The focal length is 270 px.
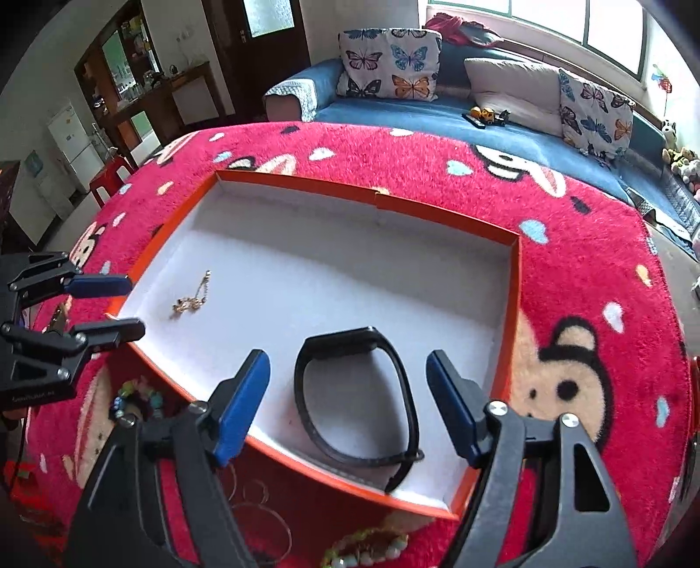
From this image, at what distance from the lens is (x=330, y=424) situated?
144mm

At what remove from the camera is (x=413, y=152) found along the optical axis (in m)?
0.28

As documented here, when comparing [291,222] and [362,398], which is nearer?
[362,398]

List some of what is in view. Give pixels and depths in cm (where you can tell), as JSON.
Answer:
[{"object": "black wristband", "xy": [357, 398], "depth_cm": 15.1}, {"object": "white floor", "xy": [350, 271], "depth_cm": 19.7}, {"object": "pale bead bracelet", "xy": [372, 545]}, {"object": "gold chain", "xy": [190, 299]}, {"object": "colourful bead bracelet", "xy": [135, 398]}]

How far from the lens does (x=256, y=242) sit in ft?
0.73

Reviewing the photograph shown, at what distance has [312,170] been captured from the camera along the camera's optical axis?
0.910 feet

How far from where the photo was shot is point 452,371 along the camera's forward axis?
9.4 centimetres

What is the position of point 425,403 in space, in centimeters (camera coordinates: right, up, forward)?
(4.5, -7.1, 14.5)

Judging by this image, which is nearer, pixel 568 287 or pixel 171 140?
pixel 568 287

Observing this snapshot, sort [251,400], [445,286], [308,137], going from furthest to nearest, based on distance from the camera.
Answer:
[308,137], [445,286], [251,400]

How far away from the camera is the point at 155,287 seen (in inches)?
8.25

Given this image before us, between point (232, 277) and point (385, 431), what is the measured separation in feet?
0.54

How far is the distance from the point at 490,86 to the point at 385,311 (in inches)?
62.01

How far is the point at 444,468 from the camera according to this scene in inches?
4.84

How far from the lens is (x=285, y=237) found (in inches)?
8.74

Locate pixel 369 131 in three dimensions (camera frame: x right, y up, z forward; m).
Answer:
(0.025, 0.209, 0.321)

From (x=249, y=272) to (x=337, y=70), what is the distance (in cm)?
155.0

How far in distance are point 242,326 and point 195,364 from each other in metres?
0.05
